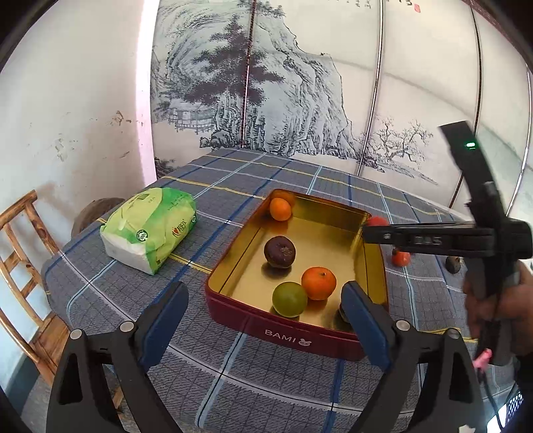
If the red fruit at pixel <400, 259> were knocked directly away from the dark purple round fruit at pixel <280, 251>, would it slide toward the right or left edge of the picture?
right

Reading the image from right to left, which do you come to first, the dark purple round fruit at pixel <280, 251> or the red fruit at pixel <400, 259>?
the red fruit

